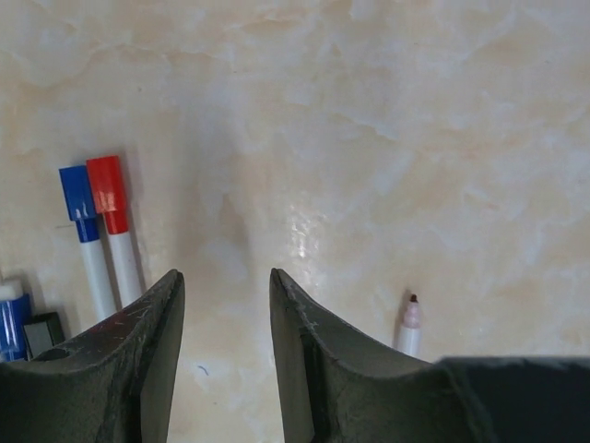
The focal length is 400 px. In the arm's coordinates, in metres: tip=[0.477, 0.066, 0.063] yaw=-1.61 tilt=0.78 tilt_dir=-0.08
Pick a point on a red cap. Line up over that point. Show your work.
Red cap: pixel (107, 189)
Where the gripper would land: (224, 259)
Offset right in the image ≈ -0.049 m
Offset up in the image ≈ 0.032 m
Image right, in the arm's axes = (cos(yaw), sin(yaw)) = (cos(-1.61), sin(-1.61)) = (-0.039, -0.999)
Image up, in the arm's axes = (-sin(yaw), cos(yaw)) = (0.999, -0.039)
Move = offset right · image right + offset up · image up = -0.049 · (-0.039, -0.999) + 0.032 · (0.999, -0.039) = (0.034, 0.048) m
New position = tip + move = (0.477, 0.066) + (0.034, 0.048) = (0.511, 0.114) m
Distance to move = √(0.034² + 0.048²) = 0.059 m
Lined up before moving (within 0.02 m)? 0.059 ≥ 0.02, so no
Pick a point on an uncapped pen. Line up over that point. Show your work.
Uncapped pen: pixel (409, 323)
Where the gripper would land: (224, 259)
Offset right in the image ≈ 0.092 m
Offset up in the image ≈ -0.032 m
Image right, in the arm's axes = (cos(yaw), sin(yaw)) = (cos(-1.61), sin(-1.61)) = (-0.039, -0.999)
Image up, in the arm's axes = (-sin(yaw), cos(yaw)) = (0.999, -0.039)
Move = offset right · image right + offset up · image up = 0.092 · (-0.039, -0.999) + (-0.032) · (0.999, -0.039) = (-0.036, -0.091) m
New position = tip + move = (0.477, 0.066) + (-0.036, -0.091) = (0.441, -0.025) m
Distance to move = √((-0.036)² + (-0.091)²) = 0.098 m
Lined up before moving (within 0.02 m)? 0.098 ≥ 0.02, so no
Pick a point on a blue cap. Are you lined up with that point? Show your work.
Blue cap: pixel (76, 192)
Where the gripper would land: (224, 259)
Offset right in the image ≈ -0.062 m
Offset up in the image ≈ 0.032 m
Image right, in the arm's axes = (cos(yaw), sin(yaw)) = (cos(-1.61), sin(-1.61)) = (-0.039, -0.999)
Image up, in the arm's axes = (-sin(yaw), cos(yaw)) = (0.999, -0.039)
Move = offset right · image right + offset up · image up = -0.062 · (-0.039, -0.999) + 0.032 · (0.999, -0.039) = (0.034, 0.061) m
New position = tip + move = (0.477, 0.066) + (0.034, 0.061) = (0.511, 0.127) m
Distance to move = √(0.034² + 0.061²) = 0.070 m
Lined up (within 0.02 m)? 0.070 ≥ 0.02, so no
